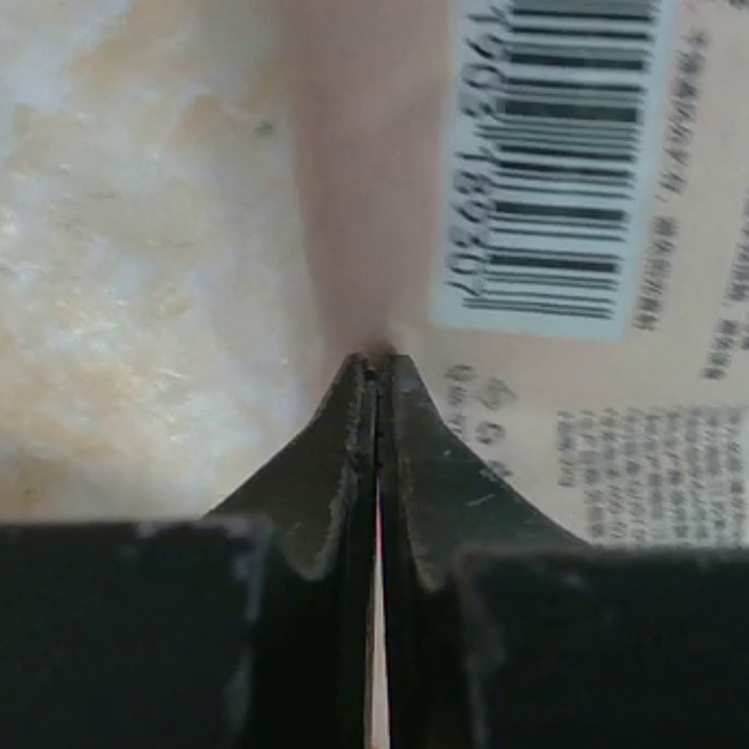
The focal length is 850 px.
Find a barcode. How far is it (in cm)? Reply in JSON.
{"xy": [562, 18], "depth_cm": 12.5}
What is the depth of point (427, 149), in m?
0.138
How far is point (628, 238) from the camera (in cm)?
13.8
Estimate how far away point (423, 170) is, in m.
0.139
